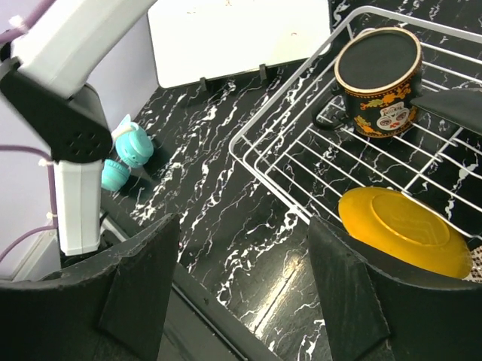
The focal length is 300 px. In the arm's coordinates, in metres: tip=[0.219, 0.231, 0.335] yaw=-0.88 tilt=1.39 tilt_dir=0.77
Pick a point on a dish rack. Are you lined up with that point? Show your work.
Dish rack: at (305, 165)
Spot straight below the gripper: (346, 298)
Gap right in the picture ≈ -0.031 m
Gap up in the picture ≈ 0.220 m
Picture right, in the arm's axes = (cos(yaw), sin(yaw)) = (cos(-0.88), sin(-0.88)) = (0.637, -0.771)
Picture up, in the arm's axes = (-sin(yaw), cos(yaw)) = (0.771, 0.637)
Move = gap right × picture right + gap up × picture up = -0.031 × (0.637, -0.771) + 0.220 × (0.771, 0.637) = (0.150, 0.164) m
Goal = tip + move = (0.219, 0.231) + (0.150, 0.164) = (0.369, 0.395) m
Distance to move = √(0.150² + 0.164²) = 0.222 m
Lined up (within 0.02 m)? 0.222 ≥ 0.02, so no
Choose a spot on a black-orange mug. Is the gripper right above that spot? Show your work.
Black-orange mug: at (379, 65)
Spot straight below the gripper: (346, 298)
Gap right in the picture ≈ 0.108 m
Gap up in the picture ≈ 0.251 m
Picture right, in the arm's axes = (cos(yaw), sin(yaw)) = (cos(-0.88), sin(-0.88)) = (0.637, -0.771)
Picture up, in the arm's axes = (-sin(yaw), cos(yaw)) = (0.771, 0.637)
Move = gap right × picture right + gap up × picture up = 0.108 × (0.637, -0.771) + 0.251 × (0.771, 0.637) = (0.262, 0.077) m
Goal = tip + move = (0.219, 0.231) + (0.262, 0.077) = (0.481, 0.308) m
Distance to move = √(0.262² + 0.077²) = 0.273 m
Lined up (within 0.02 m)? 0.273 ≥ 0.02, so no
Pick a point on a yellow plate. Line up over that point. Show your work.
Yellow plate: at (379, 216)
Spot straight below the gripper: (346, 298)
Gap right in the picture ≈ 0.065 m
Gap up in the picture ≈ 0.068 m
Picture right, in the arm's axes = (cos(yaw), sin(yaw)) = (cos(-0.88), sin(-0.88)) = (0.637, -0.771)
Picture up, in the arm's axes = (-sin(yaw), cos(yaw)) = (0.771, 0.637)
Move = gap right × picture right + gap up × picture up = 0.065 × (0.637, -0.771) + 0.068 × (0.771, 0.637) = (0.094, -0.007) m
Goal = tip + move = (0.219, 0.231) + (0.094, -0.007) = (0.313, 0.224) m
Distance to move = √(0.094² + (-0.007)²) = 0.094 m
Lined up before the move (within 0.02 m)? 0.094 ≥ 0.02, so no
